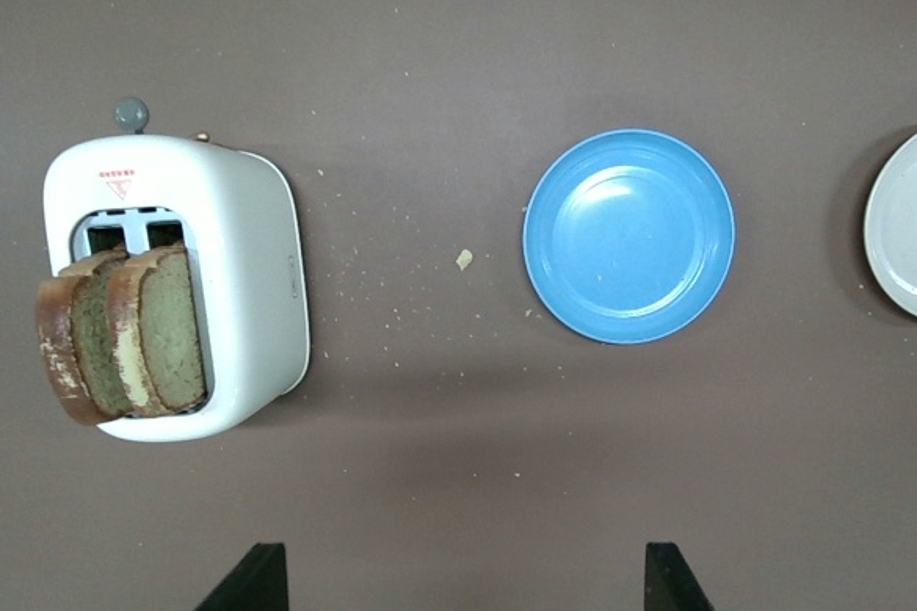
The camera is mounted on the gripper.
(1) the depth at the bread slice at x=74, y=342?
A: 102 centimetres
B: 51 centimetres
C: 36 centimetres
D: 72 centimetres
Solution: C
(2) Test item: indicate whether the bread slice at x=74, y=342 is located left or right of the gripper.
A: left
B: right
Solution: A
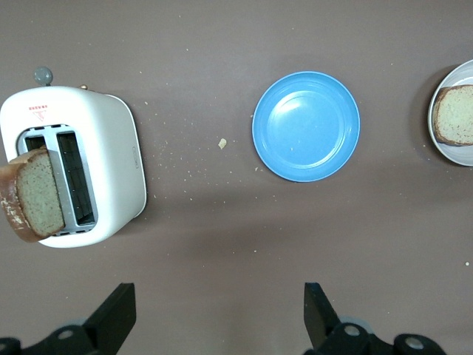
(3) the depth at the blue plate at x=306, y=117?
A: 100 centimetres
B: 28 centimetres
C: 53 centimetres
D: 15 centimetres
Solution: C
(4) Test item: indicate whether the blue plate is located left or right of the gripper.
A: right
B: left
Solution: A
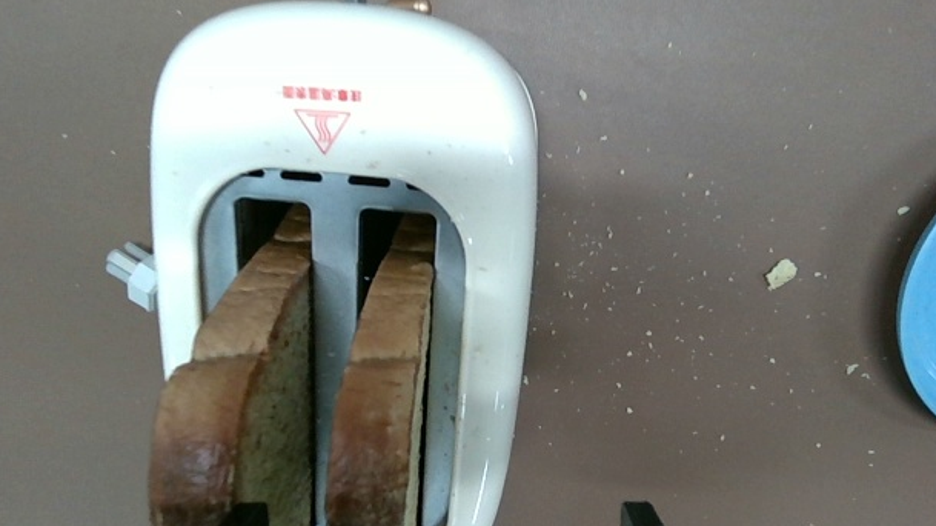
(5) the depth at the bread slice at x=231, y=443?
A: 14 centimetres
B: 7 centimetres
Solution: A
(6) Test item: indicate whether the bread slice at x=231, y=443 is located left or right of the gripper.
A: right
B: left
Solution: B
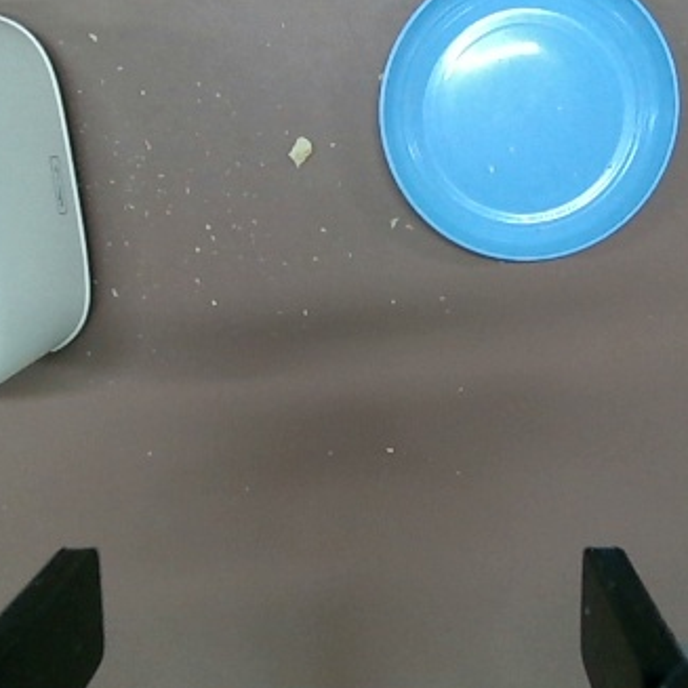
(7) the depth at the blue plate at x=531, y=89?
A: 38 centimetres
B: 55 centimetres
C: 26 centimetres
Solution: B
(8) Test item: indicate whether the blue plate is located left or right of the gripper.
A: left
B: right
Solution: B
